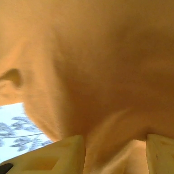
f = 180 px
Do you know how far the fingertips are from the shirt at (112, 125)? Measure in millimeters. About 17 millimeters.
